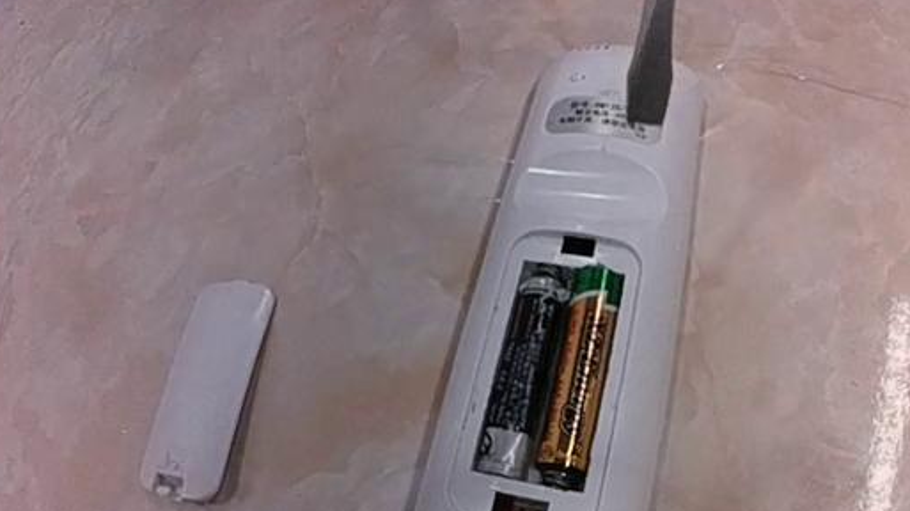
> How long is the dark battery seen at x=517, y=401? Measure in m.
0.044 m, roughly.
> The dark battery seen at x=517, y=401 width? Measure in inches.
It measures about 0.4 in.
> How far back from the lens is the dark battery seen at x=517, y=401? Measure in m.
Depth: 0.120 m.
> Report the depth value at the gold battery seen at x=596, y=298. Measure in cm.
Estimated at 12.6 cm.
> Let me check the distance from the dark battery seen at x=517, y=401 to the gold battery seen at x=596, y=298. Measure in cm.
The distance is about 2.6 cm.
